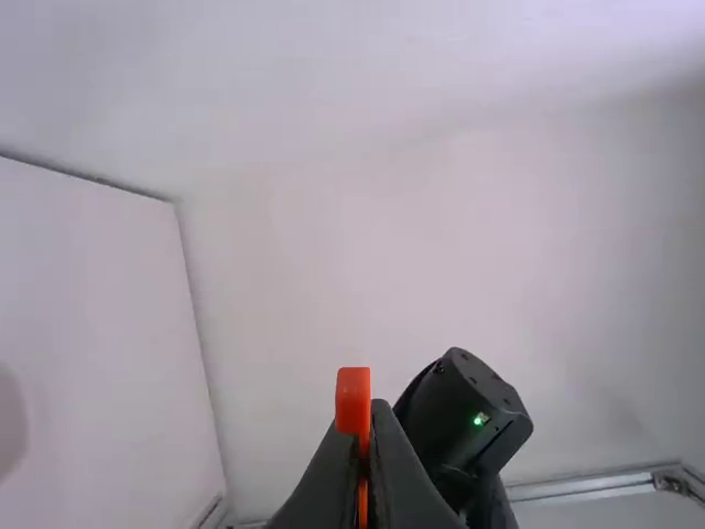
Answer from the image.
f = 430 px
Operator: Check which of the point at <22, 265> and the point at <219, 290> is farther from the camera.
Robot: The point at <219, 290>
Operator: The point at <219, 290> to the point at <22, 265>, how far?
Robot: Approx. 0.473 m
Operator: How far is the point at <303, 313> from the point at <324, 338>?
Robot: Approx. 0.076 m
